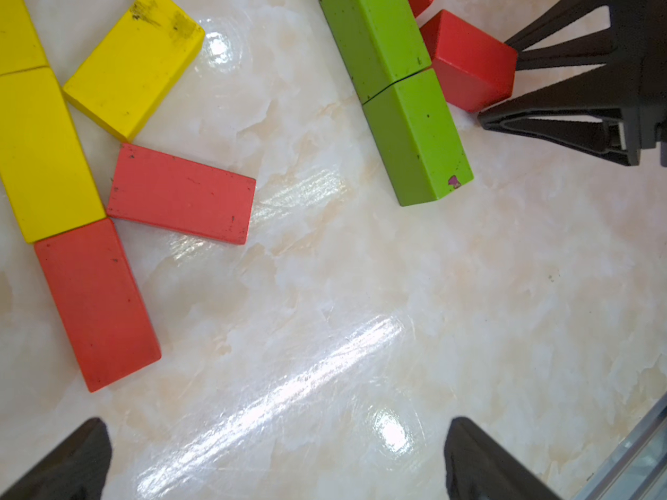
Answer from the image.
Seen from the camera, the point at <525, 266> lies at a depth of 265 millimetres.
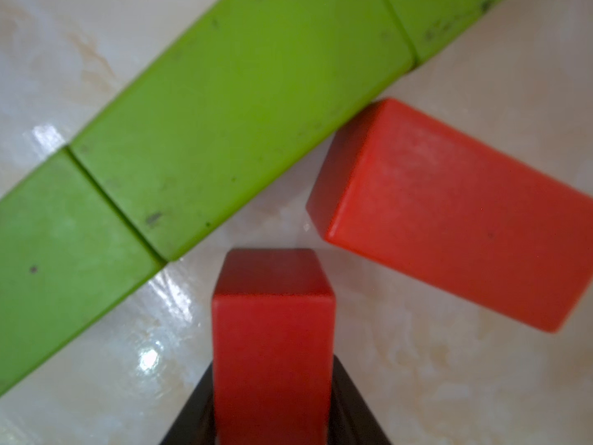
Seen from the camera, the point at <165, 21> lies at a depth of 73 millimetres.
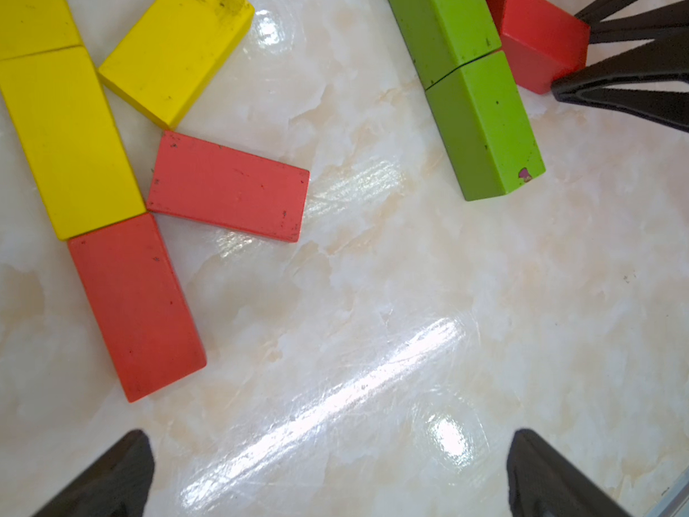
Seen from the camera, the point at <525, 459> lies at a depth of 92 millimetres.
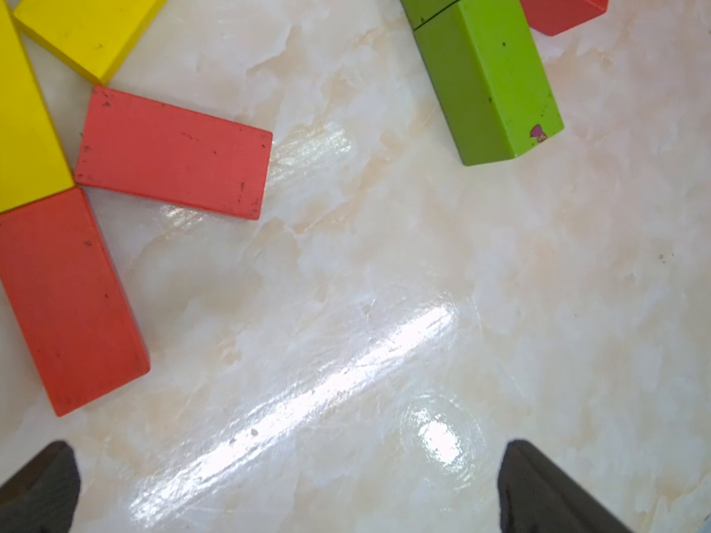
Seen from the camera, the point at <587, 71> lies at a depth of 231 millimetres.
